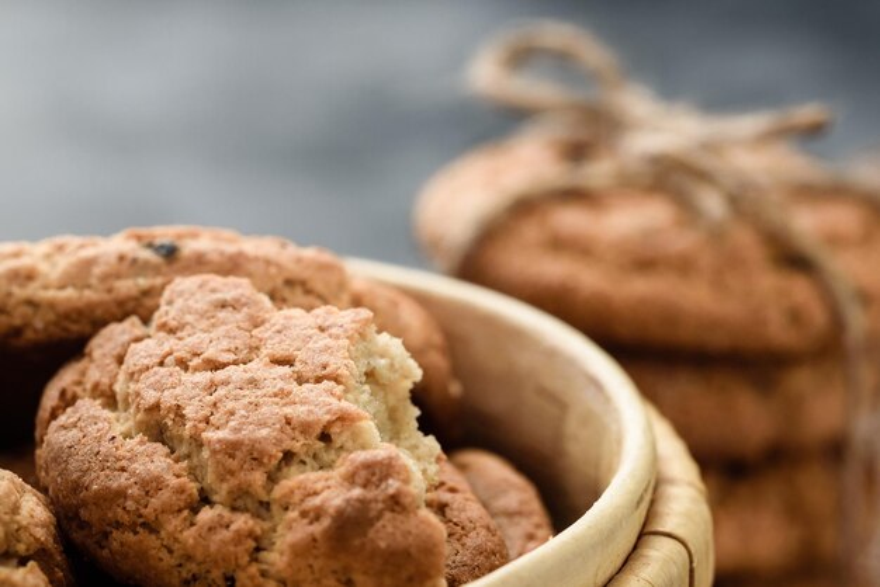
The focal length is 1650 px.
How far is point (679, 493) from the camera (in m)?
0.25
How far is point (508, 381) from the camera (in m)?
0.29
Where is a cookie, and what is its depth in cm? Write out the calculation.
Position in the image: (747, 402)
Endpoints: (637, 385), (845, 413)
Span in the image = √((845 − 637)² + (413 − 385)²) = 210 px
Physical span ≈ 4.3 cm
Distance from the camera = focal length × physical span / span in the image = 1650 × 4.3 / 210 = 33.8 cm
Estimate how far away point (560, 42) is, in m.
0.41
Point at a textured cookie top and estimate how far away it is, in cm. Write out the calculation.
Position in the image: (506, 499)
Endpoints: (468, 448), (541, 544)
Span in the image = √((541 − 468)² + (544 − 448)²) = 121 px
Physical span ≈ 1.9 cm
Distance from the camera = focal length × physical span / span in the image = 1650 × 1.9 / 121 = 25.9 cm
